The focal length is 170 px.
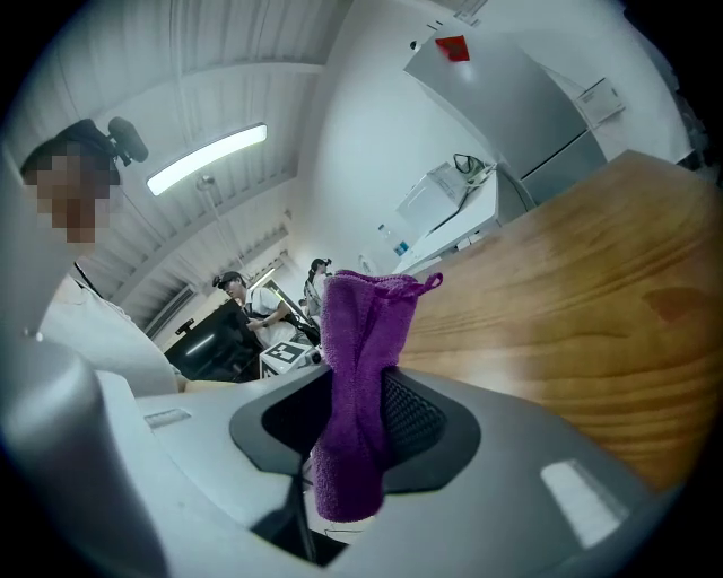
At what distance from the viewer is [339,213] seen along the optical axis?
262.9cm

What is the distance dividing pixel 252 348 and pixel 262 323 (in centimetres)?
68.7

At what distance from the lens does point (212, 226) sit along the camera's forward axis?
203.5 centimetres

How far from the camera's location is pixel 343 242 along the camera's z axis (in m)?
3.04

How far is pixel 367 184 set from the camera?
1963mm

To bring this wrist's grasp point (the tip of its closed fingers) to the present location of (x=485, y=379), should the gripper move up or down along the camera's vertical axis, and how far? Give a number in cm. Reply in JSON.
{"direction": "down", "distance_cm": 5.6}

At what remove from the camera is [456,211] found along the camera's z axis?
0.79 meters

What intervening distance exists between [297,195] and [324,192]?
83.6cm

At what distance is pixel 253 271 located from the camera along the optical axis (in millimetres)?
4131

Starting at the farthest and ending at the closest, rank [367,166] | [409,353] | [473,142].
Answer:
[367,166], [473,142], [409,353]

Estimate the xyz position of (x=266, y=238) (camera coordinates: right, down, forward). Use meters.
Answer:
(-2.308, -1.144, 3.851)

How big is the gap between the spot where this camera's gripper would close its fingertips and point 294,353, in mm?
190

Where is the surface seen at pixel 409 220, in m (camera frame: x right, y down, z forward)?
(0.316, -0.404, 1.013)

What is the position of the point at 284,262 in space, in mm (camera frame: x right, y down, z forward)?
(-2112, -630, 4551)

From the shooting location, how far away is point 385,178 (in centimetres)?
176.7

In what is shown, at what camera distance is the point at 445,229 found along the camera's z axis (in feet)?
2.50

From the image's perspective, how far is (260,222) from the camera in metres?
3.16

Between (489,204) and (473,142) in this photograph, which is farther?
(473,142)

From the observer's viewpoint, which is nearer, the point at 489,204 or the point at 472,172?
the point at 489,204

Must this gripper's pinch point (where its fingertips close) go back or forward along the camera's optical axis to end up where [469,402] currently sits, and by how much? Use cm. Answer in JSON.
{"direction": "back", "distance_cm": 5.3}

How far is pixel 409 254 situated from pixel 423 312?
0.42m

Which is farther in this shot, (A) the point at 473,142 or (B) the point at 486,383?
(A) the point at 473,142

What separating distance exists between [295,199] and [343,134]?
1.81 meters

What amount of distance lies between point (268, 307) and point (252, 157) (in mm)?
2105

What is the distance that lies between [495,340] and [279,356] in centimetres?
31.2

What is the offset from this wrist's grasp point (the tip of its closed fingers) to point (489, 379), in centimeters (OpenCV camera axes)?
(15.4, 5.4, 4.4)

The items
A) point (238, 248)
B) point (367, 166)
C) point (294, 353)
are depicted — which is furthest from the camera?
point (238, 248)
